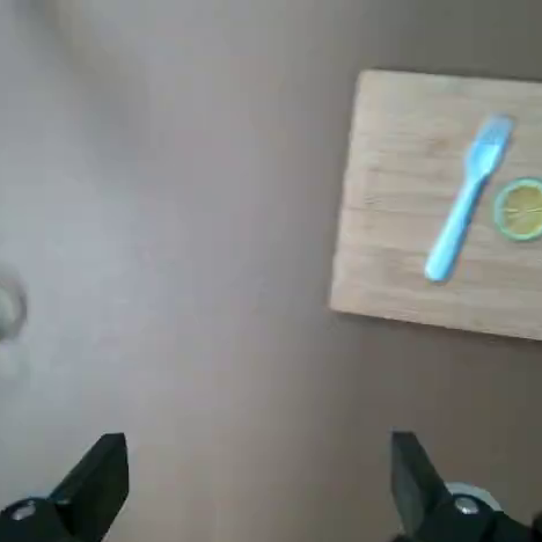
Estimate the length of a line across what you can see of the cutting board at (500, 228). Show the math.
Physical size ≈ 24.3 cm
Opposite edges: (492, 332), (513, 81)
Apparent size = √((513 - 492)² + (332 - 81)²) = 252 px
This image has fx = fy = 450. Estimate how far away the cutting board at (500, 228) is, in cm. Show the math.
Depth = focal length · physical size / apparent size = 450 · 24.3 / 252 = 43.4 cm
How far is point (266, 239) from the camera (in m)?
0.488
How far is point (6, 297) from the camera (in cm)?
55.6
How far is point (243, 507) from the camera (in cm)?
56.6
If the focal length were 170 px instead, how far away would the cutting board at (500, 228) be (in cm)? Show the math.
Depth = focal length · physical size / apparent size = 170 · 24.3 / 252 = 16.4 cm
